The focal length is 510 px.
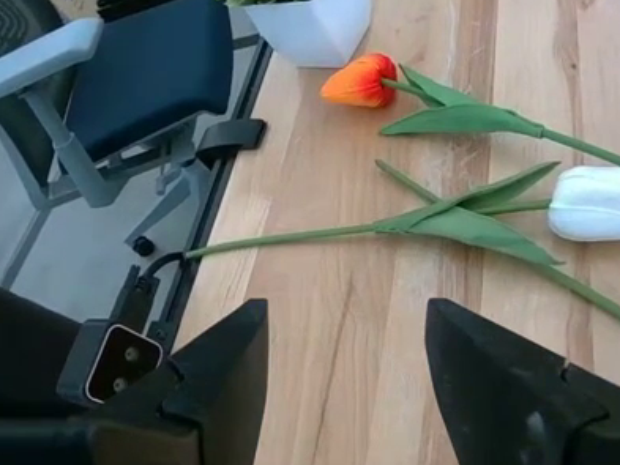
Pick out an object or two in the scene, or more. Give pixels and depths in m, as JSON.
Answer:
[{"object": "orange tulip", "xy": [357, 79], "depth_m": 0.333}, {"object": "white tulip", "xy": [601, 202], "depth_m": 0.229}]

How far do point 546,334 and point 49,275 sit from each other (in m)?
1.83

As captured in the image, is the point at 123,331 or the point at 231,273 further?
the point at 231,273

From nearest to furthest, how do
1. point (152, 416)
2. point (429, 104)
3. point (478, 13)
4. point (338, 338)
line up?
1. point (152, 416)
2. point (338, 338)
3. point (429, 104)
4. point (478, 13)

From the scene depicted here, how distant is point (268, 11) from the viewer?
13.78 inches

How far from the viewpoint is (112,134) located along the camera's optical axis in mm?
1053

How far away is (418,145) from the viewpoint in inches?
12.51

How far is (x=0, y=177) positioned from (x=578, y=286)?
8.504 ft

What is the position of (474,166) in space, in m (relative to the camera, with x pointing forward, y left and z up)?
(0.294, -0.093, 0.038)

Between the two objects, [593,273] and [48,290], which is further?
[48,290]

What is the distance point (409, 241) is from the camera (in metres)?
0.29

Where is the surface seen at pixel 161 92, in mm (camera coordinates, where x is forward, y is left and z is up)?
(1043, 308, 290)

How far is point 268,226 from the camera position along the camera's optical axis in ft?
1.10

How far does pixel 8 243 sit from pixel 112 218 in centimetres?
54.8

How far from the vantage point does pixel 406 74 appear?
13.28 inches

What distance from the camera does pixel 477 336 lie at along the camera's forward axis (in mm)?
85

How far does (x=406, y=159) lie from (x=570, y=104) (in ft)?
0.31

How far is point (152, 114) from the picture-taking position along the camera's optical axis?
3.361 feet
